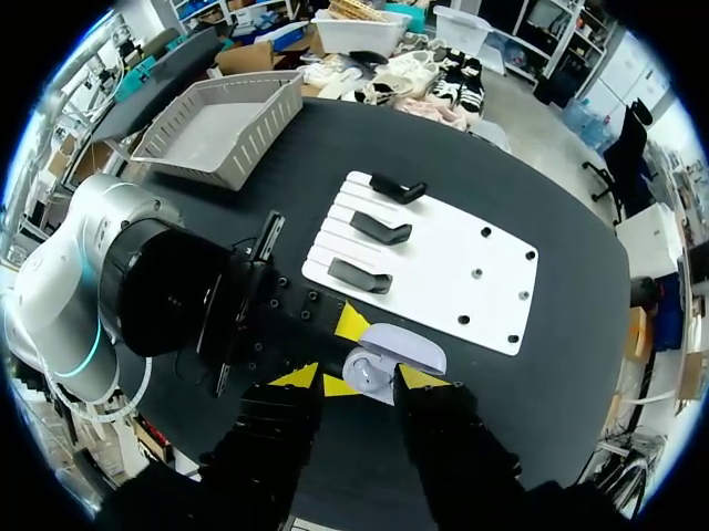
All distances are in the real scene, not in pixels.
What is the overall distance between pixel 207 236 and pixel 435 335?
0.349 meters

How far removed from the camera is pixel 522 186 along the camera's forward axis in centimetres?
30.3

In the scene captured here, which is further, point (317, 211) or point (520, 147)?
point (520, 147)

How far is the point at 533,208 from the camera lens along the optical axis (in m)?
0.295

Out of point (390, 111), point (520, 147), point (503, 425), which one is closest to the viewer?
point (503, 425)

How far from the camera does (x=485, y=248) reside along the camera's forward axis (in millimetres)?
274

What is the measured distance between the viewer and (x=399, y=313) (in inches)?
10.33

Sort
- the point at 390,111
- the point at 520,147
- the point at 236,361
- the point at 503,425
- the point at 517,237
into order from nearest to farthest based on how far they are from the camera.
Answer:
the point at 236,361 < the point at 503,425 < the point at 517,237 < the point at 390,111 < the point at 520,147

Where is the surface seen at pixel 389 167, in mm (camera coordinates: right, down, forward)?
(43, -160, 310)

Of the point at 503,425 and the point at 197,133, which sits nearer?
the point at 503,425

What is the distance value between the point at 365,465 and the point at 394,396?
0.224m

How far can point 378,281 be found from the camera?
0.801 feet

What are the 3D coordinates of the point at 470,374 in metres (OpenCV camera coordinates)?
(0.138, 0.121, 0.251)

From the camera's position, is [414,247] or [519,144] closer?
[414,247]

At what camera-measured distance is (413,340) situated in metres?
0.108

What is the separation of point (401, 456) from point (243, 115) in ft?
2.128

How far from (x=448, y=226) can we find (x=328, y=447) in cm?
32.3

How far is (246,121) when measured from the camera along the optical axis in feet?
1.139

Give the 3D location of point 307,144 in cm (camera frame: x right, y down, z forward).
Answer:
(-8.4, -21.5, 32.5)

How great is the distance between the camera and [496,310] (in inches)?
10.16

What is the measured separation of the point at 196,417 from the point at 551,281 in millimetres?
578

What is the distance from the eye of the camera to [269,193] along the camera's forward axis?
1.008ft

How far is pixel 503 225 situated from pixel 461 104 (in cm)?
61.3
